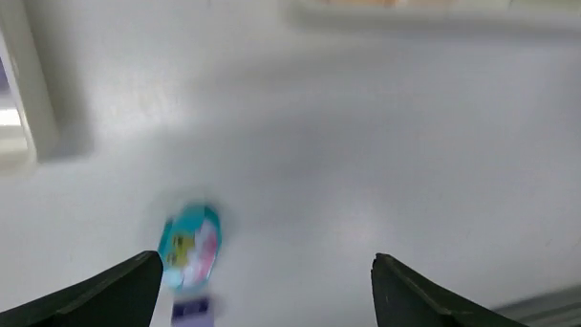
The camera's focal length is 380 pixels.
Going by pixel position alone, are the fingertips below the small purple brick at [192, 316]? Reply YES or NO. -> NO
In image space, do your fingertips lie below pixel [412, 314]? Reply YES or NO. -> NO
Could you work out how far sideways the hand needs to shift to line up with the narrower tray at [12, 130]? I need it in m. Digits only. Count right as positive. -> -0.174
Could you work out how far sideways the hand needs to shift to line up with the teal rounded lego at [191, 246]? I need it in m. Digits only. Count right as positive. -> -0.055
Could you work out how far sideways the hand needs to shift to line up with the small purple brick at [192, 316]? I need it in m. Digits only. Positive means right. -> -0.059
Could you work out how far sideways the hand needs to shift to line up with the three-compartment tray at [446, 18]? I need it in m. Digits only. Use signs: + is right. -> +0.135
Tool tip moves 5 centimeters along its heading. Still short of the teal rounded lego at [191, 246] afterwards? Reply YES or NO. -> YES
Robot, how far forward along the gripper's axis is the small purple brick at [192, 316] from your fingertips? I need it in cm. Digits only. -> 4.5
